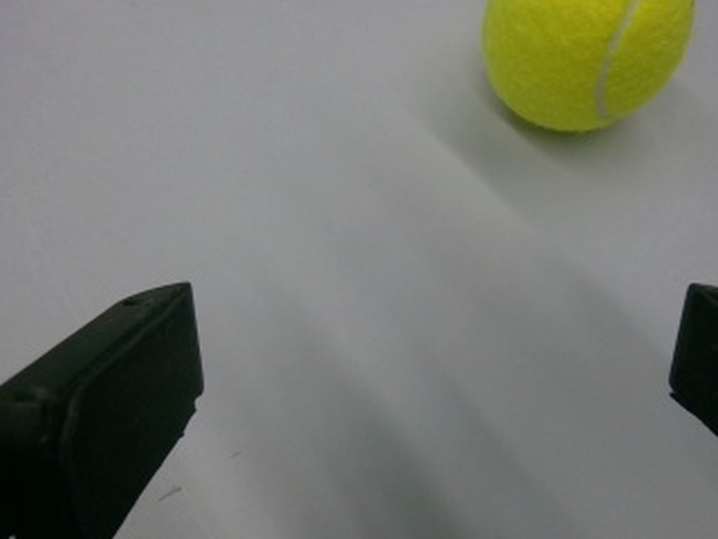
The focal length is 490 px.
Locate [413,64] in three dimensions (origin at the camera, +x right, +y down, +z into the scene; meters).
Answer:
(0.023, -0.086, 0.203)

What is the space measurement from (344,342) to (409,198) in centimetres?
5.7

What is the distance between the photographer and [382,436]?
0.461 feet

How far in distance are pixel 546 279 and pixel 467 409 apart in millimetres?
51

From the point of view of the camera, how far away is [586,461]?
134 mm

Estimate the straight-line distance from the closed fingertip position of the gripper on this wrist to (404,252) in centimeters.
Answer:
5.5

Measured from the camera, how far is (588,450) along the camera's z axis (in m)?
0.14

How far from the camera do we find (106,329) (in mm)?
73

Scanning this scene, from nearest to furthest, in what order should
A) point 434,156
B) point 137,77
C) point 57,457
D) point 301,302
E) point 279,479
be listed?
point 57,457
point 279,479
point 301,302
point 434,156
point 137,77

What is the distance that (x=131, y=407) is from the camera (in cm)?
6.9

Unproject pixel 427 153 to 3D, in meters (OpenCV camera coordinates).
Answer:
(0.026, -0.044, 0.183)

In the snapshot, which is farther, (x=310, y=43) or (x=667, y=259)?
(x=310, y=43)

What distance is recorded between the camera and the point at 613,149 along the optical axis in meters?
0.18

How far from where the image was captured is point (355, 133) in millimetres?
188

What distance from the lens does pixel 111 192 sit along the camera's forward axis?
181 millimetres

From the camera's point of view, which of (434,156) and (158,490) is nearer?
(158,490)

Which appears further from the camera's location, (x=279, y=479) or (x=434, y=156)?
(x=434, y=156)

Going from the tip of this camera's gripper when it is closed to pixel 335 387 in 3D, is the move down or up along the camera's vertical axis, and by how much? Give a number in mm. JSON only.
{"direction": "down", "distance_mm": 29}

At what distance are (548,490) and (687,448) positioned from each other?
0.04 meters

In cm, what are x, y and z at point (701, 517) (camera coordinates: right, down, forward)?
(9.4, 6.9, 12.7)

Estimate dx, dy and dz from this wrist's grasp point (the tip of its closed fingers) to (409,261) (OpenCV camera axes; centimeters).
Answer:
(0.0, -0.9, 5.2)

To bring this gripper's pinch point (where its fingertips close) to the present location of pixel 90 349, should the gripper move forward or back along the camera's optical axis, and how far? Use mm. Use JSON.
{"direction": "back", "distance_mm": 44}

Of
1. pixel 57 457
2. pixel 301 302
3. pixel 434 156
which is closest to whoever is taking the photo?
pixel 57 457

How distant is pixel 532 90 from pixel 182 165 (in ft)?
0.41

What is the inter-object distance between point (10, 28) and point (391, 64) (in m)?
0.17

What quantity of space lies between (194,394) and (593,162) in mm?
161

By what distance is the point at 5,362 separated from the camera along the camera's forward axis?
0.509ft
